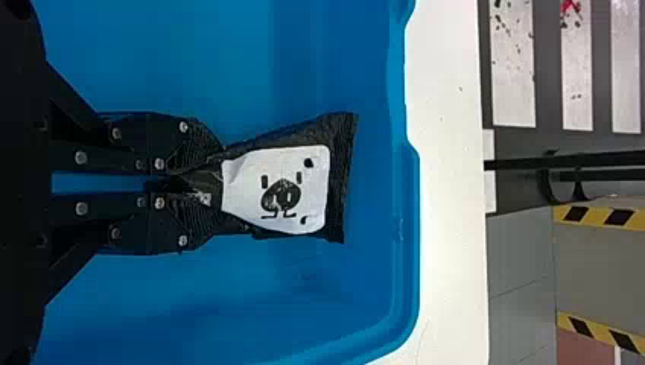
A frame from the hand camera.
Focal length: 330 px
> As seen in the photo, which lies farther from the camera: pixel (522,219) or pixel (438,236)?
Pixel (522,219).
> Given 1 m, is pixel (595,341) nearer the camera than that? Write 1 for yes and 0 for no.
0
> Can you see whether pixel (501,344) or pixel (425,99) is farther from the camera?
Pixel (501,344).
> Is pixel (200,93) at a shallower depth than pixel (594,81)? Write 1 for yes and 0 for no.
1
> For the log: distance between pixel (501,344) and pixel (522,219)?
0.63 m.
